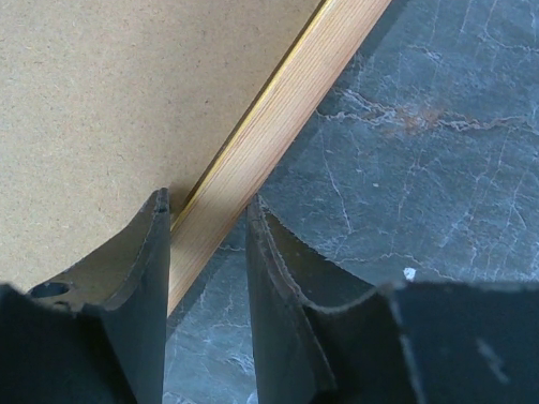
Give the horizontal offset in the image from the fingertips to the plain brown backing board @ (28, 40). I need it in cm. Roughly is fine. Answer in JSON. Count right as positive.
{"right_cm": -6}
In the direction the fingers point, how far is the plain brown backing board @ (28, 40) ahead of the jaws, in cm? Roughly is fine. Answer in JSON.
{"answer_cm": 4}
